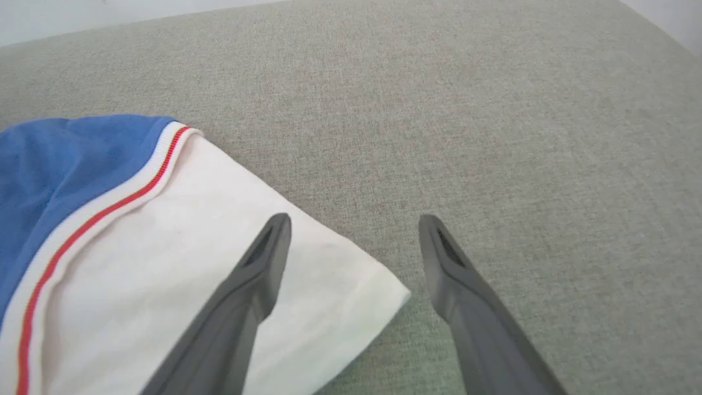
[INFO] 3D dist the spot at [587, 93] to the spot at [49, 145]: 29.1 centimeters
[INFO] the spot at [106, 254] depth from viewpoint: 13.0 centimeters
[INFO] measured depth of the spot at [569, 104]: 18.3 centimeters
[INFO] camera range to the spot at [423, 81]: 20.2 centimeters
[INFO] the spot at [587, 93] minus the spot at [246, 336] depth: 11.6 centimeters
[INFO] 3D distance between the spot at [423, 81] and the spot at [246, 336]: 18.2 centimeters
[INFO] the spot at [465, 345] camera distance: 7.0 centimeters
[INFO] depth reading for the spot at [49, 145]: 14.7 centimeters
